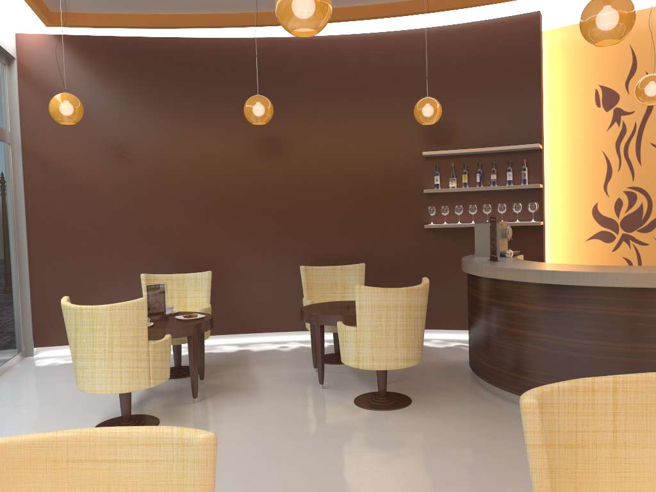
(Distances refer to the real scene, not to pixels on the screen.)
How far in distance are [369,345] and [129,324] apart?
1.77 m

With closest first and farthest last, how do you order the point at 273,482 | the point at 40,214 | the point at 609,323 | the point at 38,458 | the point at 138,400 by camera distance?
the point at 38,458 → the point at 273,482 → the point at 609,323 → the point at 138,400 → the point at 40,214

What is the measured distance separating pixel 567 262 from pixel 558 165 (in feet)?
4.02

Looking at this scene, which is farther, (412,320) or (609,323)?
(412,320)

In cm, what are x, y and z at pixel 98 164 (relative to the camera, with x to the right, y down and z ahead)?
(-277, -98, 685)

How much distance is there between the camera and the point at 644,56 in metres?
6.52

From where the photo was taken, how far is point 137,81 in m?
6.89

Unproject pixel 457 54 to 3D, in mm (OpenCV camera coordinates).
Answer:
(1549, -2302, 6816)

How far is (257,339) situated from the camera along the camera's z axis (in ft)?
24.0

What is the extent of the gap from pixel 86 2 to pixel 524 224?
5462 mm

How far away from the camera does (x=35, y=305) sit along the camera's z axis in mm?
6770

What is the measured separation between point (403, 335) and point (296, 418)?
40.9 inches

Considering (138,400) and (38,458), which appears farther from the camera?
(138,400)

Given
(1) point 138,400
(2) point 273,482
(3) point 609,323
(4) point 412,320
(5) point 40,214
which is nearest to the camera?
(2) point 273,482

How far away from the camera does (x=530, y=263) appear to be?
4.70m

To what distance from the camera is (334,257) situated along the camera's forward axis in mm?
7197

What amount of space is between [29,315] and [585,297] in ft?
19.8

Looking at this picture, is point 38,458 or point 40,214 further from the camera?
point 40,214

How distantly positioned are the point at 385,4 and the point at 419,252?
9.73 ft

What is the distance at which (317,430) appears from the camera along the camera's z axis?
4.10 meters

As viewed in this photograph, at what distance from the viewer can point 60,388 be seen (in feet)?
17.7

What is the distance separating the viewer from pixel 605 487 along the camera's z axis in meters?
1.81

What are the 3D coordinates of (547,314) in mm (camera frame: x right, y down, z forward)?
(1627, 506, 4212)
